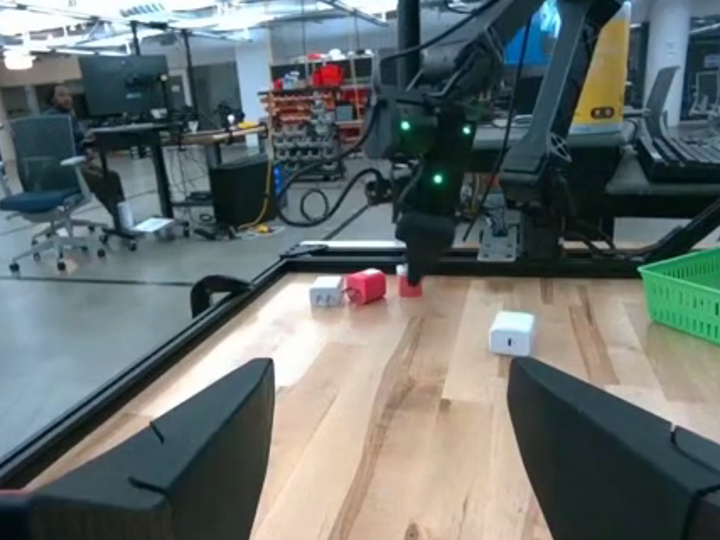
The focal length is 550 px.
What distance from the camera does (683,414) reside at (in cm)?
41.5

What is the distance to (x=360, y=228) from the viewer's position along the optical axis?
159.48 inches

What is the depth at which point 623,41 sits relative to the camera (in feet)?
3.011

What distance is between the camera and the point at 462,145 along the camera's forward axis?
61.2 cm

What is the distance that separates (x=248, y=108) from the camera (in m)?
4.868

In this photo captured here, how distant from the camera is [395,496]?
1.149 feet

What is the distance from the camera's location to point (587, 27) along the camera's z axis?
68.9cm

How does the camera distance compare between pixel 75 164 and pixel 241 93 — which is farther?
pixel 241 93

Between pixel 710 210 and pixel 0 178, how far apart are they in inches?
241.85

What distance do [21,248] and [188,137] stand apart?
1.824 meters

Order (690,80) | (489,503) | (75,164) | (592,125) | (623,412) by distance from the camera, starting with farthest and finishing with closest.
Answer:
(690,80), (75,164), (592,125), (489,503), (623,412)

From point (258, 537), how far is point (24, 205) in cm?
379.4

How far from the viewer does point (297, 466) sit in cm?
38.4

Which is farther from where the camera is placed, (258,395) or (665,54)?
(665,54)

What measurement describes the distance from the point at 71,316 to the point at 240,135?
209.6 cm

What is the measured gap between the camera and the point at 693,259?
616mm

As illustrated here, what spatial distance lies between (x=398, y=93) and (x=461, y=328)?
257 millimetres

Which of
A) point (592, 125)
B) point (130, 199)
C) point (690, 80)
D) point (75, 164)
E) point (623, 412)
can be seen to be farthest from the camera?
point (130, 199)

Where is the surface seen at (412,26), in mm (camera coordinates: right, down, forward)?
(106, -495, 1120)

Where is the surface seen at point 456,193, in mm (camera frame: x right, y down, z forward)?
(110, -88, 632)

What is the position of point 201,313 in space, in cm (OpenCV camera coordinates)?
(-20.8, 5.6, 70.8)

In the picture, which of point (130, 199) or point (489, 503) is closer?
point (489, 503)

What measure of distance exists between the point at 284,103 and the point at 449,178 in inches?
172.37
